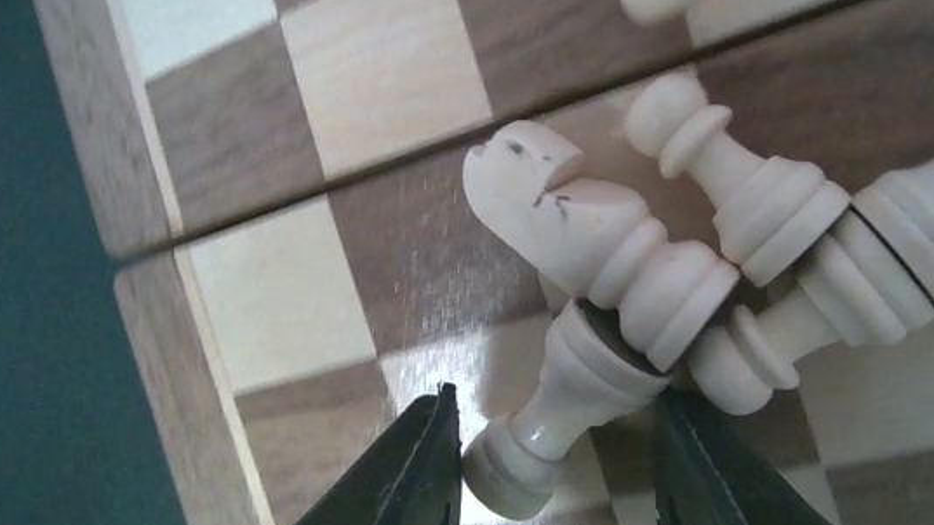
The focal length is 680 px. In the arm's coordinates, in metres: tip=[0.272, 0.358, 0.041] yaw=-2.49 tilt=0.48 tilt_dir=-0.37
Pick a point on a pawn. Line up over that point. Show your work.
Pawn: at (597, 381)
Spot straight below the gripper: (557, 428)
Error right in the picture ≈ 0.007 m
Error up in the picture ≈ 0.010 m
Picture right, in the arm's axes = (cos(yaw), sin(yaw)) = (cos(-2.49), sin(-2.49)) = (-0.795, -0.606)
Picture up, in the arm's axes = (-sin(yaw), cos(yaw)) = (0.606, -0.795)
Move = error right · picture right + error up · picture up = 0.007 · (-0.795, -0.606) + 0.010 · (0.606, -0.795) = (0.000, -0.012) m
Goal = tip + move = (0.272, 0.358) + (0.000, -0.012) = (0.272, 0.346) m
Distance to move = √(0.000² + (-0.012)²) = 0.012 m
Lined up before moving (within 0.02 m)? 0.012 < 0.02, so yes
